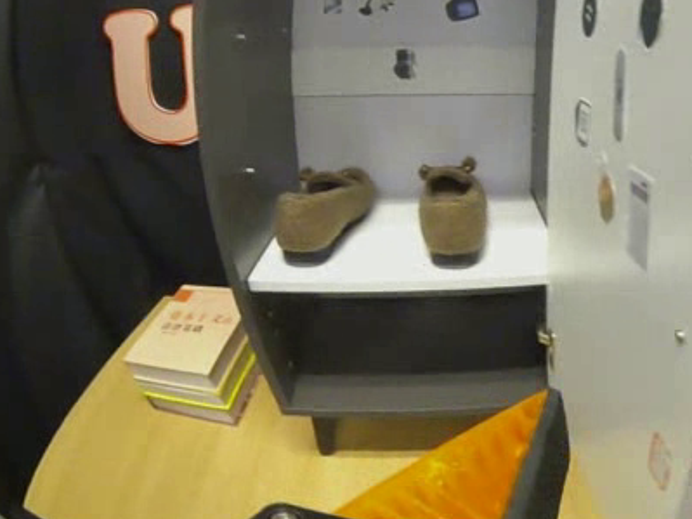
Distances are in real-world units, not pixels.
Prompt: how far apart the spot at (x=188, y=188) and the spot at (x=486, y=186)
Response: 26 inches

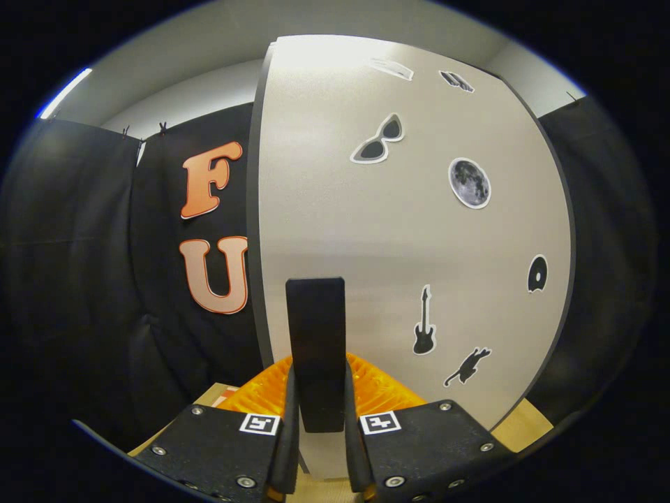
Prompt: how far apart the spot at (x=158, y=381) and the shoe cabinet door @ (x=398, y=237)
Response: 43 inches

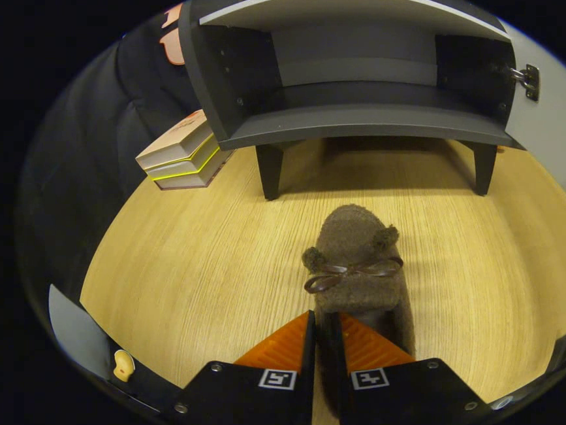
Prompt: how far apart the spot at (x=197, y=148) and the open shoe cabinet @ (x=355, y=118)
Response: 11 inches

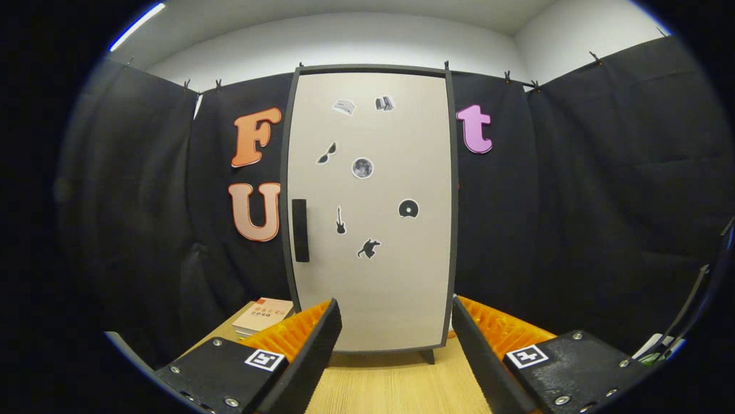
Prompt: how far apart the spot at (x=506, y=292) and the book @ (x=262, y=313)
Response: 44 inches

